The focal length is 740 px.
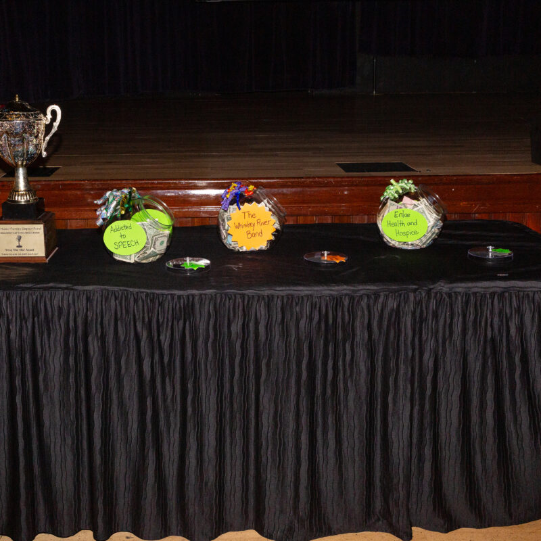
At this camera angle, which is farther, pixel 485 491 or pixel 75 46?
pixel 75 46

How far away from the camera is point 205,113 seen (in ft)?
20.4

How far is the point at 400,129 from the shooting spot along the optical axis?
482cm

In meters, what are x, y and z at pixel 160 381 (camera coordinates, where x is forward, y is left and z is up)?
(1.50, 0.22, -0.22)

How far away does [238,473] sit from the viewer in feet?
5.03

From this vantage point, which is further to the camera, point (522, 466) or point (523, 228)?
point (523, 228)

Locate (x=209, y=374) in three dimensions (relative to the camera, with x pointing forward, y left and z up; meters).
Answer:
(1.49, 0.12, -0.21)

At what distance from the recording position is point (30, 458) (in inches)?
59.5

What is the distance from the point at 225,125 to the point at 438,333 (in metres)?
3.97

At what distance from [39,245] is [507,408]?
104 cm

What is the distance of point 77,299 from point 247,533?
669 millimetres

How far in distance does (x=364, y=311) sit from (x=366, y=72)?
760cm

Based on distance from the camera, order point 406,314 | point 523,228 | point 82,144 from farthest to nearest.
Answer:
1. point 82,144
2. point 523,228
3. point 406,314

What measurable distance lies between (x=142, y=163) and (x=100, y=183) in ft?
2.43

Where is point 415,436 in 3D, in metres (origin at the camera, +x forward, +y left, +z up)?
(1.54, -0.30, -0.34)

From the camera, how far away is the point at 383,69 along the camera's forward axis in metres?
8.62

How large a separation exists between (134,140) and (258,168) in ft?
4.61

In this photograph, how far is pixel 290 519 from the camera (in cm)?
155

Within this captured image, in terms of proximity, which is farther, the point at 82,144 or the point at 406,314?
the point at 82,144

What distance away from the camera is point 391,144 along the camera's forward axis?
13.1 ft

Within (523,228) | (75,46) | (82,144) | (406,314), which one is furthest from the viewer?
(75,46)

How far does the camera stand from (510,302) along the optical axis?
1.48 metres

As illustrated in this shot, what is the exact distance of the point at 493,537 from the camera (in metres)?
1.64
